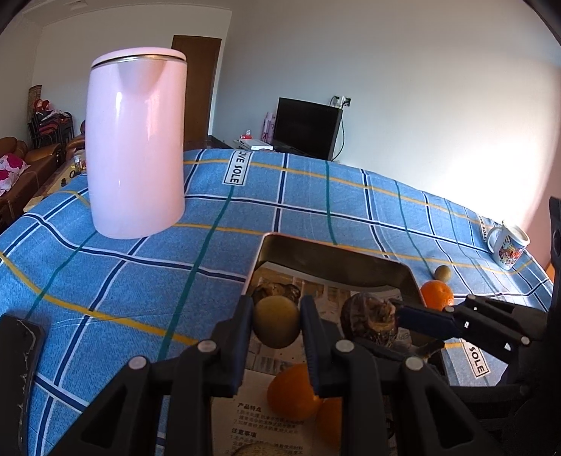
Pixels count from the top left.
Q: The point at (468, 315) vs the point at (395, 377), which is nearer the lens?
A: the point at (395, 377)
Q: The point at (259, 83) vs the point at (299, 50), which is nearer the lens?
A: the point at (299, 50)
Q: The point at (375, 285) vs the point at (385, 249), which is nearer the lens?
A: the point at (375, 285)
